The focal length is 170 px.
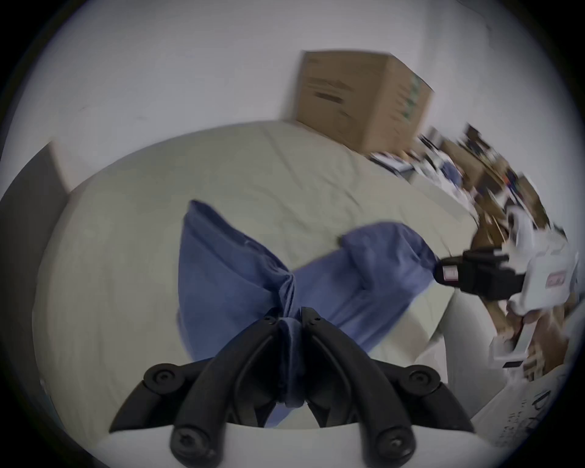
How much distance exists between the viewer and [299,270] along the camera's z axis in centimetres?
27.4

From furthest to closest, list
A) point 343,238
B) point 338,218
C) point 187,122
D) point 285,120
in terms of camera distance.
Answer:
point 285,120
point 187,122
point 338,218
point 343,238

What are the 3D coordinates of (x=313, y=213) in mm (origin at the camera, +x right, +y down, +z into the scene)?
(45, -47, 377)

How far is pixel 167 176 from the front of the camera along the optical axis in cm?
43.0

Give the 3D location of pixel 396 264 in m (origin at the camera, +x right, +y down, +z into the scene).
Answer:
(0.189, 0.053, 0.276)

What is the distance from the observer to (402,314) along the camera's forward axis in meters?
0.236

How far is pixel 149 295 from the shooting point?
0.690 ft

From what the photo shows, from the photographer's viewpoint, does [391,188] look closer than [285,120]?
Yes

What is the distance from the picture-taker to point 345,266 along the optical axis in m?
0.282

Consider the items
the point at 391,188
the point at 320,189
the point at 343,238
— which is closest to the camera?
the point at 343,238

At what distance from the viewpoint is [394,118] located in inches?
23.72

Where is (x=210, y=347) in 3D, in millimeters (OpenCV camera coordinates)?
(-107, 147, 178)

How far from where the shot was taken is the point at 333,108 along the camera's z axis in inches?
27.39

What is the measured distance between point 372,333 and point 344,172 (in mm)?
474

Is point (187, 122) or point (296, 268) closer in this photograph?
point (296, 268)

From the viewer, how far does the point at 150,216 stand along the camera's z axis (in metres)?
0.319

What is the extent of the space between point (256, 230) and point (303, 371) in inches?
10.81

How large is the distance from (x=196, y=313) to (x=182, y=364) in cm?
8.0

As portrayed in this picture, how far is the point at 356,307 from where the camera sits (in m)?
0.229

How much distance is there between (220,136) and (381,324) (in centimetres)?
87.9

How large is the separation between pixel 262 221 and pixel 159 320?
0.259 meters

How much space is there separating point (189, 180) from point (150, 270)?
0.937ft

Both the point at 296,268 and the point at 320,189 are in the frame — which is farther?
the point at 320,189
